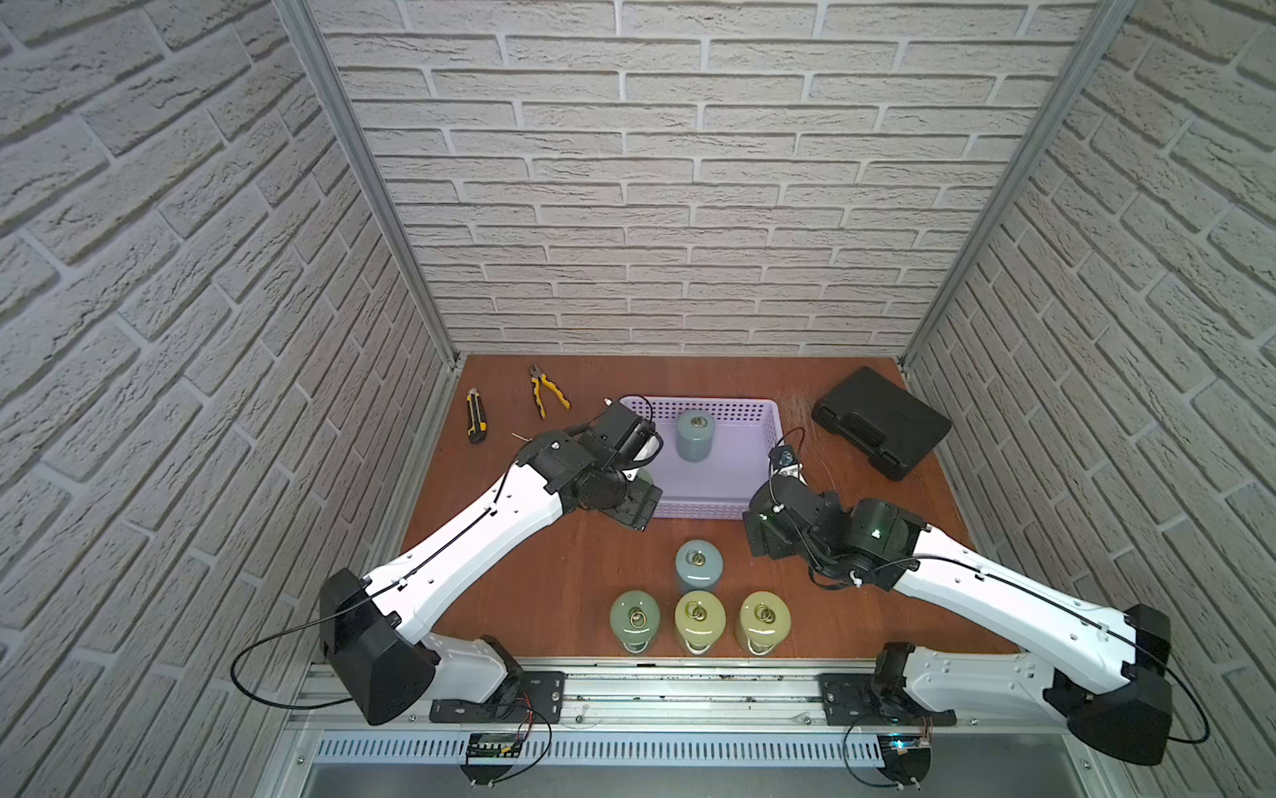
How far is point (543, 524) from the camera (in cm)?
49.5
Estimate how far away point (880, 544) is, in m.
0.485
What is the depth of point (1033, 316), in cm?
85.9
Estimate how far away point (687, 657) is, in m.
0.797
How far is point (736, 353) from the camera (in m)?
1.264
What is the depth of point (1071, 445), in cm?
77.8
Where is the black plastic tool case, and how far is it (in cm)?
(889, 429), 102.3 cm
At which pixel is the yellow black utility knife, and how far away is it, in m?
(476, 417), 1.089 m
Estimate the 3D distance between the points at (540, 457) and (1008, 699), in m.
0.568
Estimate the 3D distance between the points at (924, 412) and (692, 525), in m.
0.574
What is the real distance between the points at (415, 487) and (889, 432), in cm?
101.1
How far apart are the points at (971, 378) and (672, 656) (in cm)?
83.7
